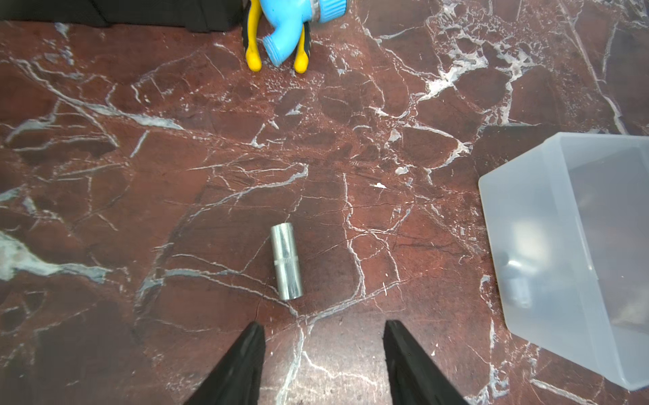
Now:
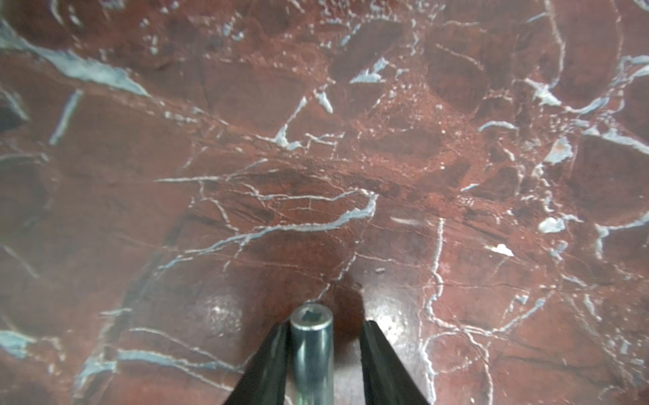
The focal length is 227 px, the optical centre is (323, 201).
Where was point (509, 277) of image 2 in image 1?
[387, 199]
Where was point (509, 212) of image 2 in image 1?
[378, 166]
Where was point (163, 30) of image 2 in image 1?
[191, 101]
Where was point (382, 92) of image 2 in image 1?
[302, 118]
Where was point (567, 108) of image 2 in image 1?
[392, 117]
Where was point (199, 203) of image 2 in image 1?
[212, 178]
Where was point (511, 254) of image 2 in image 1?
[385, 187]
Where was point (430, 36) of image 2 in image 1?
[320, 93]
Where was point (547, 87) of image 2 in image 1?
[380, 109]
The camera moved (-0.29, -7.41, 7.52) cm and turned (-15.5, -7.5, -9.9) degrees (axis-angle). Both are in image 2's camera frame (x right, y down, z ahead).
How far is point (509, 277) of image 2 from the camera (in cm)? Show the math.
Match in image 1: (387, 199)
Lens distortion: small
Without the rotation = (387, 199) rotated by (15.5, 7.5, 9.9) degrees = (428, 149)
Shift in y = 149 - 277 = -128 px
Pixels from centre = 149 - 201 = -52 px
Depth = (focal length * move down - pixels from centre * move ahead) / shift = (227 * (-7.41) - (-52) * 7.52) / (-128) = (-1682.07 - (-391.04)) / (-128) = -1291.03 / (-128) = 10.1 cm
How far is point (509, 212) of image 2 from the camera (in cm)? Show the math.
Match in image 1: (378, 166)
Lens distortion: small
Without the rotation = (378, 166) rotated by (15.5, 7.5, 9.9) degrees = (428, 110)
Shift in y = 110 - 212 = -102 px
Pixels from centre = 110 - 201 = -91 px
Depth = (focal length * move down - pixels from centre * move ahead) / shift = (227 * (-7.41) - (-91) * 7.52) / (-102) = (-1682.07 - (-684.32)) / (-102) = -997.75 / (-102) = 9.8 cm
